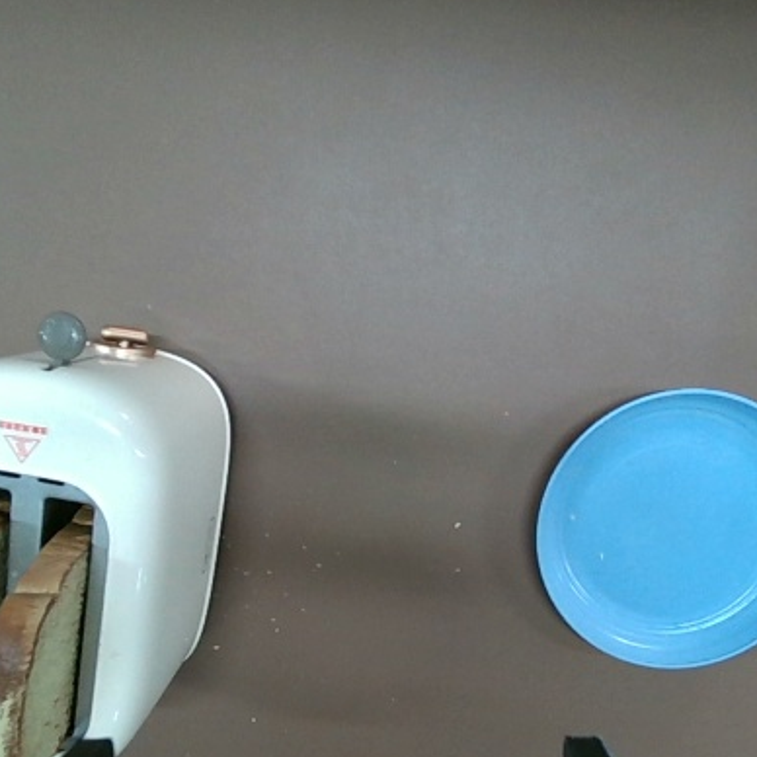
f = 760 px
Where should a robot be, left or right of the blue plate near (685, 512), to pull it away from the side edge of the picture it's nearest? left
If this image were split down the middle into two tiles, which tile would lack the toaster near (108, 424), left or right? right
